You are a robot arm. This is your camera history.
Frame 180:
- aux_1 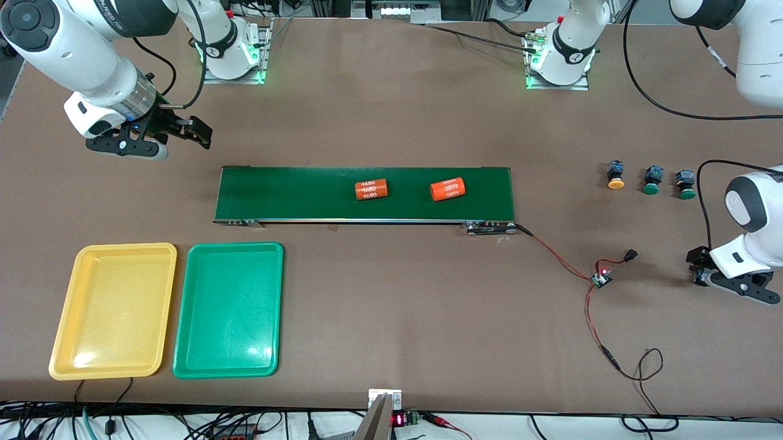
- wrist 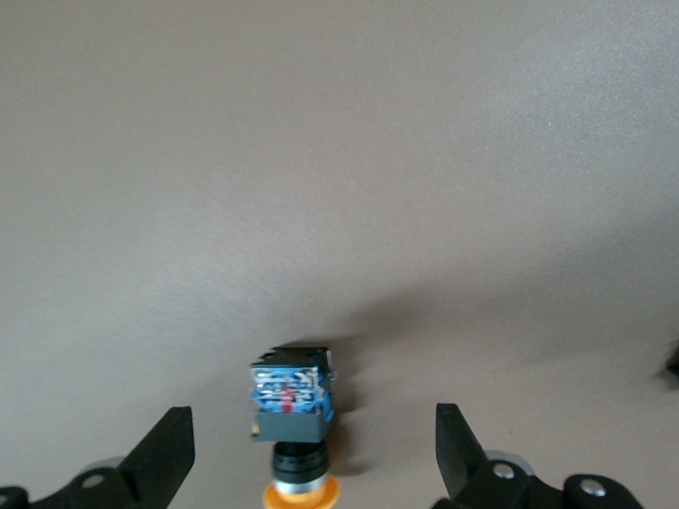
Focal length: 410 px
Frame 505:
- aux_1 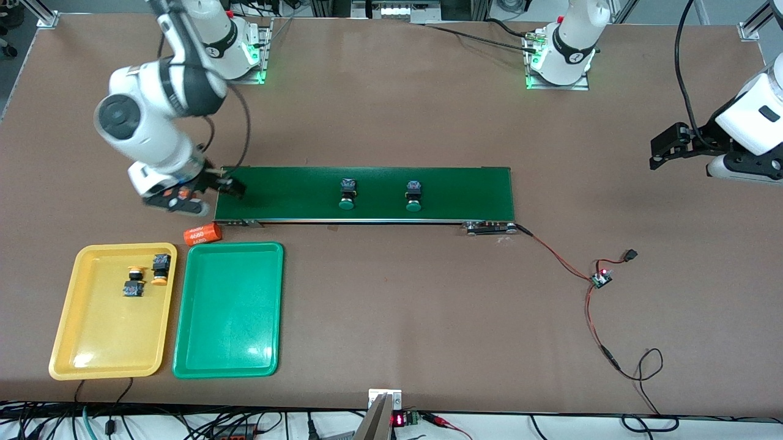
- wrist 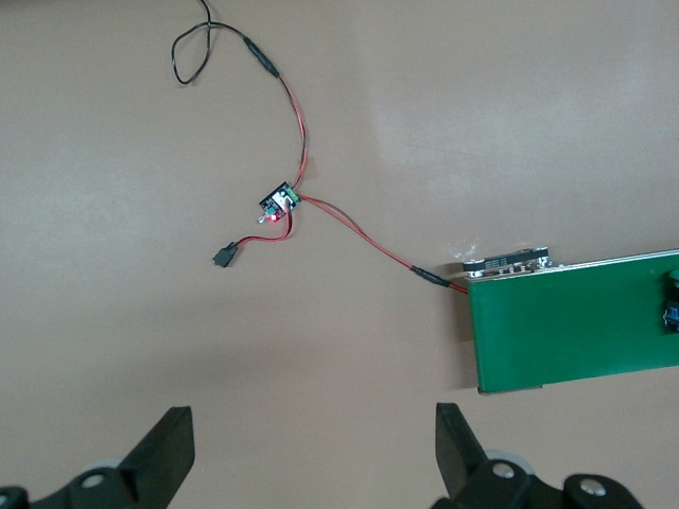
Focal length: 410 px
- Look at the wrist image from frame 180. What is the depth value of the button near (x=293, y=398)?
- The distance from the camera to the button near (x=293, y=398) is 194 millimeters.
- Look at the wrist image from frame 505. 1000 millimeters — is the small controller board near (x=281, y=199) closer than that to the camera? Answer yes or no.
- yes
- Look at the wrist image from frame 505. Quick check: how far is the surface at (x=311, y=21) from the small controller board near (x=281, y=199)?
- Between the surface at (x=311, y=21) and the small controller board near (x=281, y=199), the distance is 244 millimeters.
